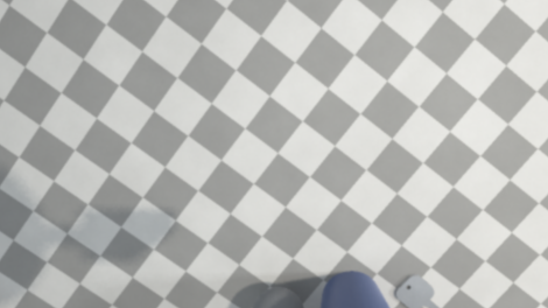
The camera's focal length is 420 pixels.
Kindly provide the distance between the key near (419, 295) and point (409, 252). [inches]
That's roughly 1.5 in.
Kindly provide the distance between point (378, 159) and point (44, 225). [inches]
That's roughly 10.9 in.
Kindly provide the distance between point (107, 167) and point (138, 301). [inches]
That's roughly 4.7 in.
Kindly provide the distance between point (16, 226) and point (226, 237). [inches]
That's roughly 6.8 in.
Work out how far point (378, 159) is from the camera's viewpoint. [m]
That's 0.330 m.
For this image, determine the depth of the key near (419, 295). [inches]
Roughly 13.8 in from the viewpoint.
